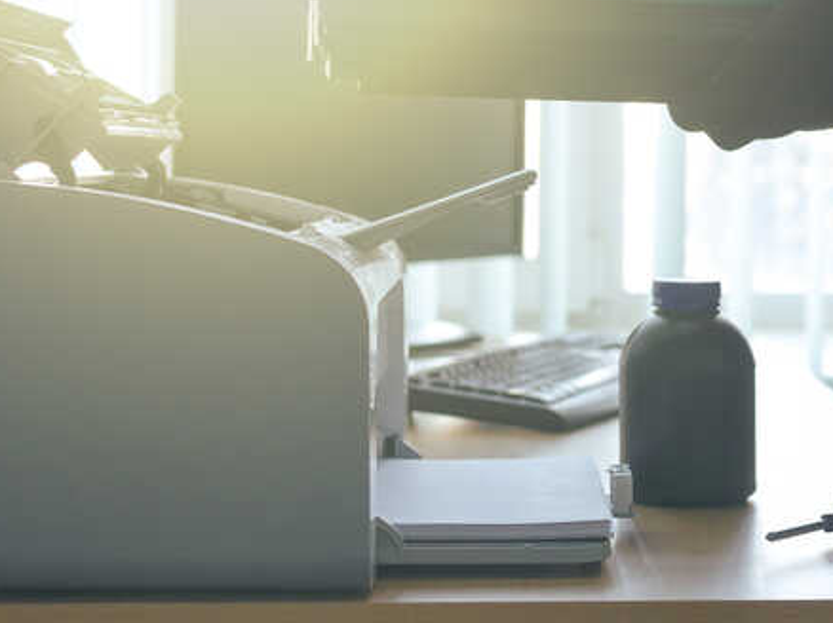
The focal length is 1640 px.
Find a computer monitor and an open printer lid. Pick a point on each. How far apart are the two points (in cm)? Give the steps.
Computer monitor: pixel (324, 116), depth ≈ 156.2 cm
Open printer lid: pixel (14, 84), depth ≈ 85.1 cm
Gap across the image ≈ 9.6 cm
Depth gap = 156.2 − 85.1 = 71.1 cm
Straight-line distance = √(gap across the image² + depth gap²) = √(9.6² + 71.1²) = 71.7 cm
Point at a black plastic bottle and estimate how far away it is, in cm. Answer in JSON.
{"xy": [687, 401], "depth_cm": 93.2}
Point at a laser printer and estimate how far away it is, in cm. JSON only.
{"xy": [145, 348], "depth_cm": 80.8}
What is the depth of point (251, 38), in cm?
152.1
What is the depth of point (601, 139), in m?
2.09
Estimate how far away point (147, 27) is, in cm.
204.7
